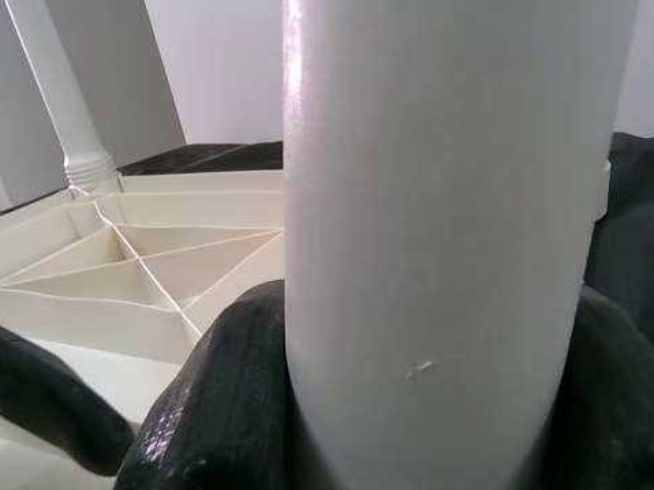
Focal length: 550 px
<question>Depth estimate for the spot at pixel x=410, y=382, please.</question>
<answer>56 millimetres.</answer>
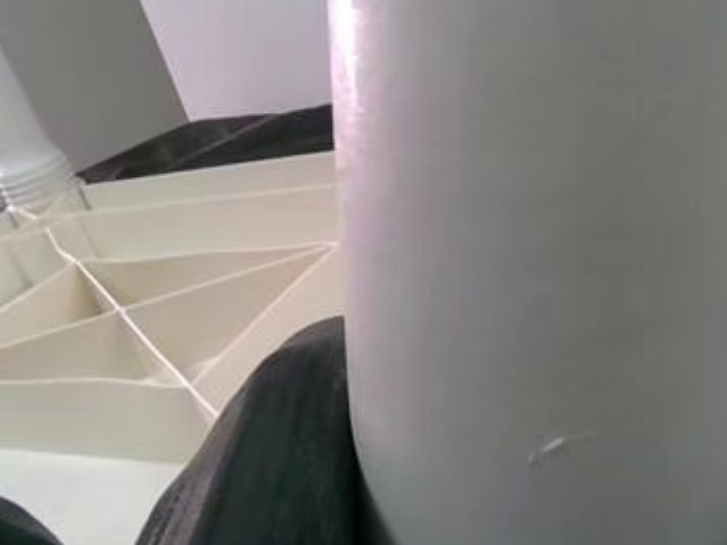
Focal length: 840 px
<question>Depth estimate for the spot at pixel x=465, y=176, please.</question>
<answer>55 millimetres.</answer>
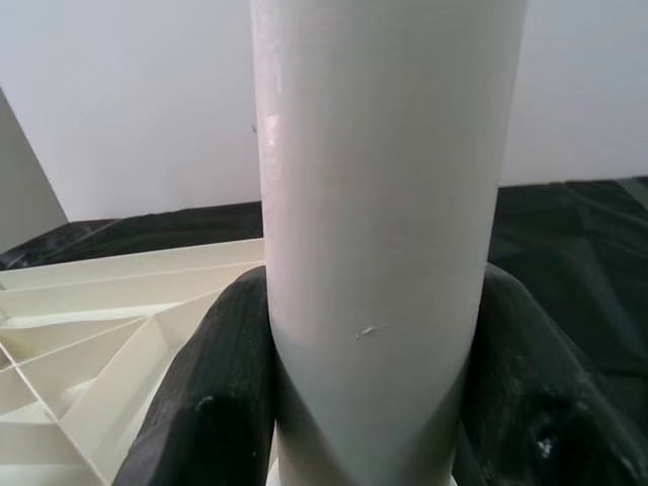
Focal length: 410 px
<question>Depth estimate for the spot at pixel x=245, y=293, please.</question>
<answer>72 millimetres.</answer>
